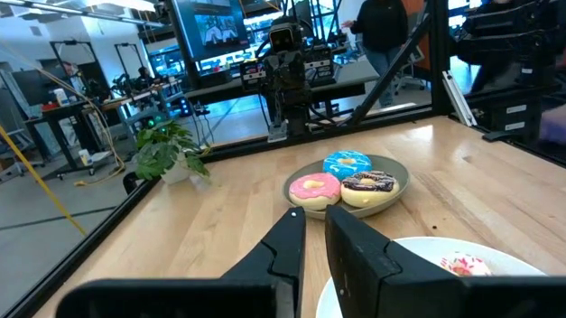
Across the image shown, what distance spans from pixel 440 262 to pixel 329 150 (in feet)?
1.36

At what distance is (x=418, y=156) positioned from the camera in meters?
0.53

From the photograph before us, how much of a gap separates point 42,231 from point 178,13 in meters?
2.44

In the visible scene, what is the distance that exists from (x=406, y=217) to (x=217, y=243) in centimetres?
25.9

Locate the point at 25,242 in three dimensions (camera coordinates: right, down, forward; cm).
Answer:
(-208.0, 67.6, 233.7)

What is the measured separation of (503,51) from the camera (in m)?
0.71

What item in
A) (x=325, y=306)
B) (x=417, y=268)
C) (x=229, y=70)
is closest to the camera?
(x=417, y=268)

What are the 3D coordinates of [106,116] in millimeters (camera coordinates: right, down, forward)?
(-2372, -561, 3902)

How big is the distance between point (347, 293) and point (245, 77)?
1.824 ft

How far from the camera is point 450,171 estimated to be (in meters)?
0.46

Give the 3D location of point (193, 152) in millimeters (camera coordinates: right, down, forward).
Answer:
(-202, -15, 662)

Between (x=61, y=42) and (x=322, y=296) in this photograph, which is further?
(x=61, y=42)

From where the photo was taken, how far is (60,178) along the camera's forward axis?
386.0 cm

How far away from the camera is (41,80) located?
3603mm

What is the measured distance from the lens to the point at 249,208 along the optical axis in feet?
1.60

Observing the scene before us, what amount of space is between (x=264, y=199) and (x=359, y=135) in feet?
1.06

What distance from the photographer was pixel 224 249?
0.39 m

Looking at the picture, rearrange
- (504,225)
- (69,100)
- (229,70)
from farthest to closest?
(69,100)
(229,70)
(504,225)

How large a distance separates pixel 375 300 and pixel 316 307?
242 mm

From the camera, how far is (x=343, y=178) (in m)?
0.46

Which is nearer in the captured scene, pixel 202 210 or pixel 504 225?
pixel 504 225

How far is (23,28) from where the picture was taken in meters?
3.94

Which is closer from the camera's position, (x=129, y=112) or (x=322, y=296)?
(x=322, y=296)
